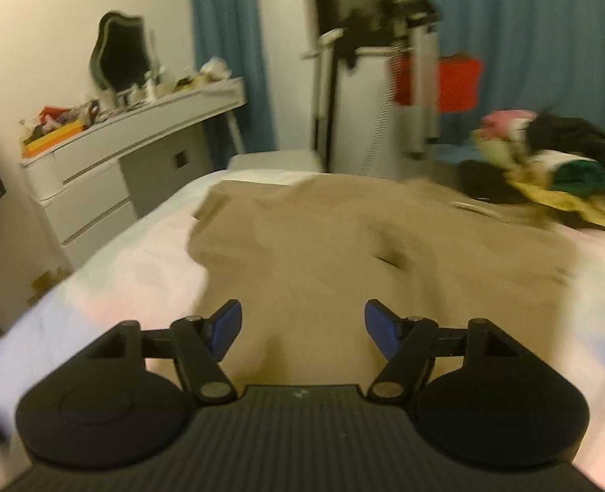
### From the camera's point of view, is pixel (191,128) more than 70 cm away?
yes

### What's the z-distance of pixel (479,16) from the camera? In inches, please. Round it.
about 29 in

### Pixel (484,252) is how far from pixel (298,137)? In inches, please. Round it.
about 61 in

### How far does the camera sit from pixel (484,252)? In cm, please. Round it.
about 25 cm

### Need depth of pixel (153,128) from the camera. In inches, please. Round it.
about 41 in

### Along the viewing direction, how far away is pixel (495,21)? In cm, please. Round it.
about 73 cm

